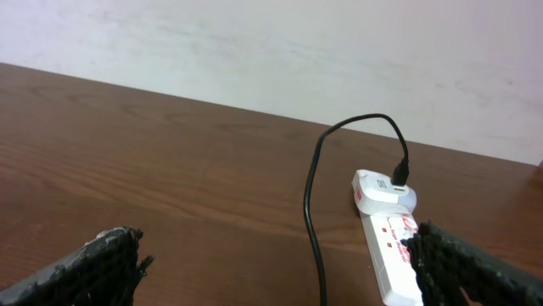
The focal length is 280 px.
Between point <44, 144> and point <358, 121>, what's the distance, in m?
0.582
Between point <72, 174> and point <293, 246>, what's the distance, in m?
0.307
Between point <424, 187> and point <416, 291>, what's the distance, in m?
0.427
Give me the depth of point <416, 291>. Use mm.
84
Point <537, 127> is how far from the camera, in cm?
57.8
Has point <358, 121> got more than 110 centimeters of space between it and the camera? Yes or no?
No
